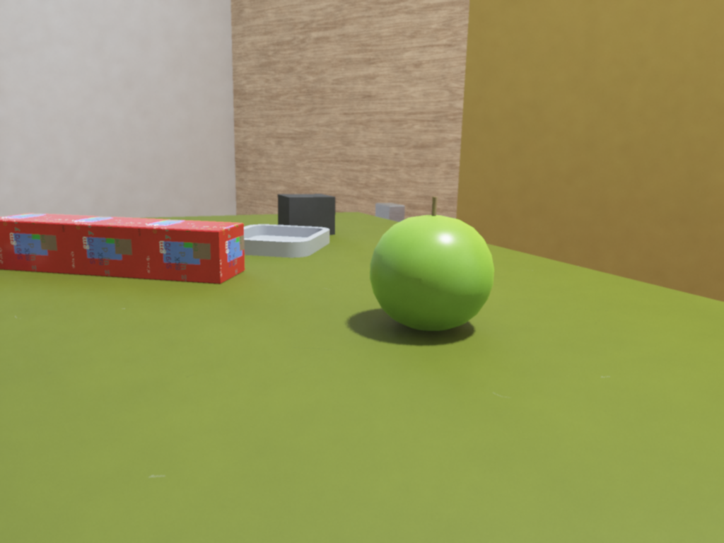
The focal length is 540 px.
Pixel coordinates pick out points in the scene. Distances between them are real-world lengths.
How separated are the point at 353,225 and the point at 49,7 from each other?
2.583 metres

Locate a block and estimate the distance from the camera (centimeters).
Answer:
(307, 211), 59.3 centimeters

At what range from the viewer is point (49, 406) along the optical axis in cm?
19.2

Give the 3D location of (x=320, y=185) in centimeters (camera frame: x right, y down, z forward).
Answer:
(-25.4, -52.8, 329.3)

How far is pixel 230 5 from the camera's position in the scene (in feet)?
11.188

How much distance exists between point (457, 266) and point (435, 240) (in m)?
0.016

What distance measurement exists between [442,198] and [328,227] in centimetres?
236.1

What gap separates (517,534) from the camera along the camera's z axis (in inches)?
5.21

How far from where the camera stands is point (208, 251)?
0.369 meters

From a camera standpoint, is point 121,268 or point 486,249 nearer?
point 486,249

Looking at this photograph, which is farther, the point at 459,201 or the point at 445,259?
the point at 459,201

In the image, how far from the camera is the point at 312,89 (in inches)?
126.12

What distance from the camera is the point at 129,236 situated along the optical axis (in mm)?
376

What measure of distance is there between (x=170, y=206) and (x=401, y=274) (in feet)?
10.528

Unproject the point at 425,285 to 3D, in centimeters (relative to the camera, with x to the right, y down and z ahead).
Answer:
(3.0, 0.7, 25.5)

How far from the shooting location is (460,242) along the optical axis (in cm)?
25.9

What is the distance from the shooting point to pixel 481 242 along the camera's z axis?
26.8 cm
